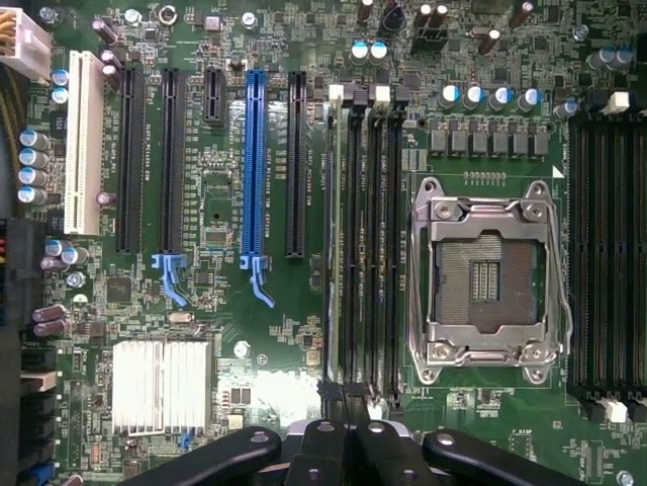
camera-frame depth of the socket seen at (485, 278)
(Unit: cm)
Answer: 20.1 cm
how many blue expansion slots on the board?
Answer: There is one blue expansion slot.
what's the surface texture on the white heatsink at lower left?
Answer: Parallel ridges or fins
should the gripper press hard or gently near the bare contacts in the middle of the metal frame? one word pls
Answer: Gently
